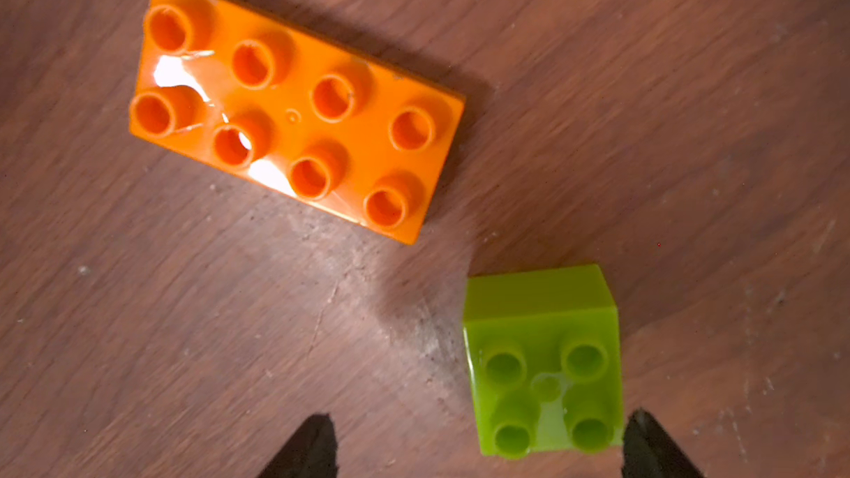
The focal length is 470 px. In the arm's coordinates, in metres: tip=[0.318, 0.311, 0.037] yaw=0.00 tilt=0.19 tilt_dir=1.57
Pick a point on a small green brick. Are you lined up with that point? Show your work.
Small green brick: pixel (542, 367)
Spot straight below the gripper: (484, 421)
Offset right in the image ≈ 0.012 m
Offset up in the image ≈ 0.011 m
Image right, in the arm's axes = (cos(yaw), sin(yaw)) = (cos(0.00), sin(0.00)) = (1.000, 0.000)
Image up, in the arm's axes = (-sin(yaw), cos(yaw)) = (0.000, 1.000)
Move = offset right × image right + offset up × image up = 0.012 × (1.000, 0.000) + 0.011 × (0.000, 1.000) = (0.012, 0.011) m
Target = tip + move = (0.318, 0.311) + (0.012, 0.011) = (0.330, 0.322) m
Distance to move = √(0.012² + 0.011²) = 0.016 m
Lined up (within 0.02 m)? 0.016 < 0.02, so yes
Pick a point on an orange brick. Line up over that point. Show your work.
Orange brick: pixel (295, 109)
Spot straight below the gripper: (484, 421)
Offset right in the image ≈ -0.041 m
Offset up in the image ≈ 0.060 m
Image right, in the arm's axes = (cos(yaw), sin(yaw)) = (cos(0.00), sin(0.00)) = (1.000, 0.000)
Image up, in the arm's axes = (-sin(yaw), cos(yaw)) = (0.000, 1.000)
Move = offset right × image right + offset up × image up = -0.041 × (1.000, 0.000) + 0.060 × (0.000, 1.000) = (-0.041, 0.060) m
Target = tip + move = (0.318, 0.311) + (-0.041, 0.060) = (0.277, 0.371) m
Distance to move = √((-0.041)² + 0.060²) = 0.073 m
Lined up to begin with (within 0.02 m)? 0.073 ≥ 0.02, so no
